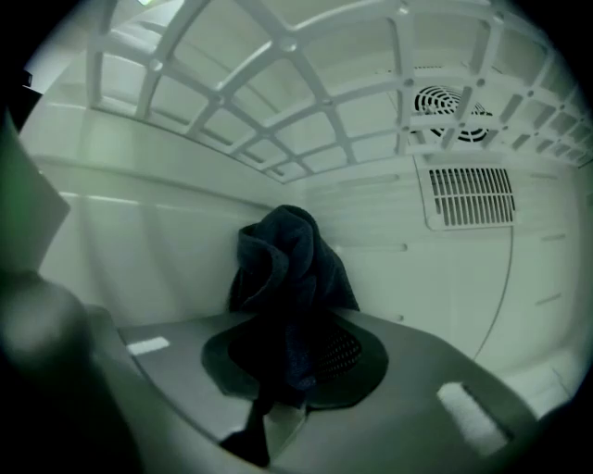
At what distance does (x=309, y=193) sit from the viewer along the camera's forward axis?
0.464 feet

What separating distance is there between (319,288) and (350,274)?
35mm

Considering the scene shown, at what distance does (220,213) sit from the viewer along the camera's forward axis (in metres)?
0.08

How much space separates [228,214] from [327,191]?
9.2 centimetres

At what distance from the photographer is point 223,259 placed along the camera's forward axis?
0.10m

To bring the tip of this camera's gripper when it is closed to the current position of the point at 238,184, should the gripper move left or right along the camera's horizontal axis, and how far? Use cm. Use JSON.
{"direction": "left", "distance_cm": 3.6}

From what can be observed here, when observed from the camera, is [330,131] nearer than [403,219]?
No

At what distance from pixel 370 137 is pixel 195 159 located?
113mm

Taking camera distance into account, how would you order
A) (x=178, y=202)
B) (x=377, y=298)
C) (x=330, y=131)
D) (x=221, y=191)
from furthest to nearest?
(x=330, y=131) > (x=377, y=298) > (x=221, y=191) > (x=178, y=202)

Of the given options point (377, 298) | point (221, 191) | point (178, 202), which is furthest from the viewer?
point (377, 298)

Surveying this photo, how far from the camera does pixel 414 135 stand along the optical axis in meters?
0.09

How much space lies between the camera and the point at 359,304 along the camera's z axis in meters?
0.11

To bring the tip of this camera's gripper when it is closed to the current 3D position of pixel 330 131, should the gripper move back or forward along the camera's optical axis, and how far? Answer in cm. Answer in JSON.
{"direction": "forward", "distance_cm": 2.3}

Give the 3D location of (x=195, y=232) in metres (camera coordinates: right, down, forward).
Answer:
(-0.057, -0.001, 0.067)

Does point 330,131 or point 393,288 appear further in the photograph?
point 330,131

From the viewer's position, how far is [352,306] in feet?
0.32

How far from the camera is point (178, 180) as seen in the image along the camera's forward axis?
0.189 feet

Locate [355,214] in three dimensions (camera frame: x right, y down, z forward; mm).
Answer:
(50, -17, 118)

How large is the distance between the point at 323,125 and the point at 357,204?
10.1cm

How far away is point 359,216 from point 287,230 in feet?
0.21

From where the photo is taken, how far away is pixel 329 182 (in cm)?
13.1

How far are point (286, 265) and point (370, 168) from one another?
0.11 meters

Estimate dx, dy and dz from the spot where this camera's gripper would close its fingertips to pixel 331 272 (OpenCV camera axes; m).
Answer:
(0.031, -0.024, -0.006)

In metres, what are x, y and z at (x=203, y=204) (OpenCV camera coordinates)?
(-0.056, -0.018, 0.072)

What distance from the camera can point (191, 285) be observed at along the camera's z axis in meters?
0.06

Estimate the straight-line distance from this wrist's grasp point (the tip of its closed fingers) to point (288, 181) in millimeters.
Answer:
106

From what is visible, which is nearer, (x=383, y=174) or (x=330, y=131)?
(x=383, y=174)
